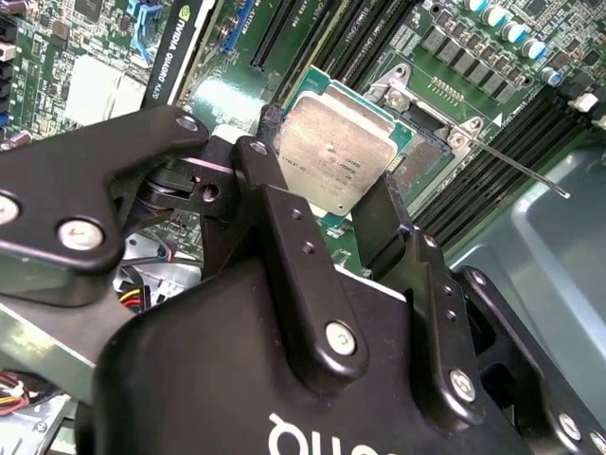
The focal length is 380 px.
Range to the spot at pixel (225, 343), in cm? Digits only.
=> 6
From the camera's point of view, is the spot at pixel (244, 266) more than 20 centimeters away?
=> Nope.
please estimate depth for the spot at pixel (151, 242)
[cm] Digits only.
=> 29
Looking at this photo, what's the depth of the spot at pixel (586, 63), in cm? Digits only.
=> 20
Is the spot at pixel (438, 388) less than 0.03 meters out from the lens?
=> Nope.
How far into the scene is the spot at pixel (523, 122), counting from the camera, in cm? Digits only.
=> 21
